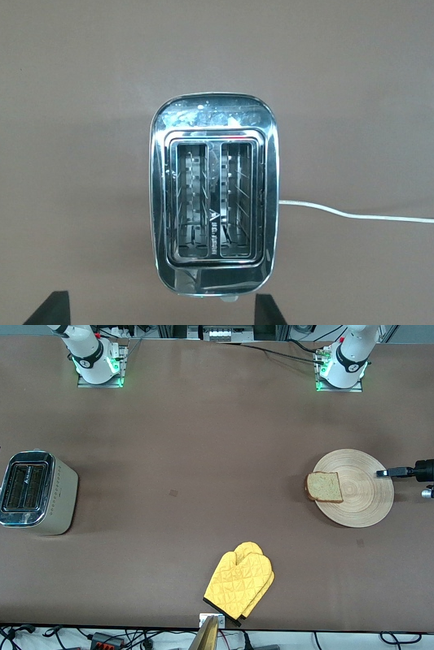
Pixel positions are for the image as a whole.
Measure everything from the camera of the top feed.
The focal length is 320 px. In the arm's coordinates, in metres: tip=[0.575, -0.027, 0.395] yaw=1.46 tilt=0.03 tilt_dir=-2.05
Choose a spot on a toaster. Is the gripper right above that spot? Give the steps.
Toaster: pixel (214, 207)
Spot straight below the gripper: (179, 215)
Gap right in the picture ≈ 0.041 m
Gap up in the picture ≈ 0.012 m
Picture right, in the arm's axes = (cos(yaw), sin(yaw)) = (cos(1.46), sin(1.46)) = (0.111, 0.994)
Picture up, in the arm's axes = (-sin(yaw), cos(yaw)) = (-0.994, 0.111)
Move = gap right × picture right + gap up × picture up = 0.041 × (0.111, 0.994) + 0.012 × (-0.994, 0.111) = (-0.007, 0.042) m
New position = tip + move = (0.575, -0.027) + (-0.007, 0.042) = (0.568, 0.015) m
Distance to move = √((-0.007)² + 0.042²) = 0.043 m
Lined up (within 0.02 m)? 0.043 ≥ 0.02, so no
